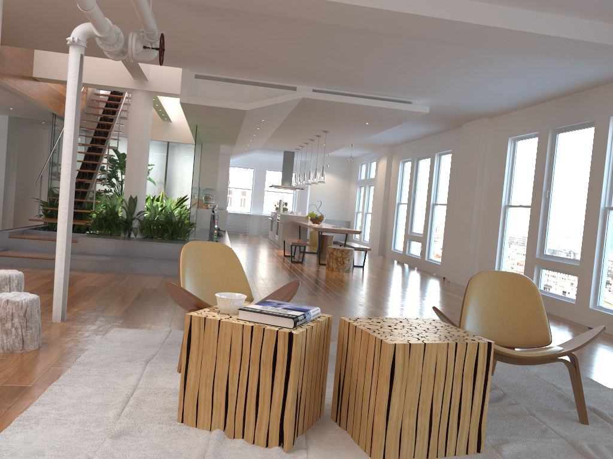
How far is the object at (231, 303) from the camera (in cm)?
253.8
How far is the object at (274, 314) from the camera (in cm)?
249.6
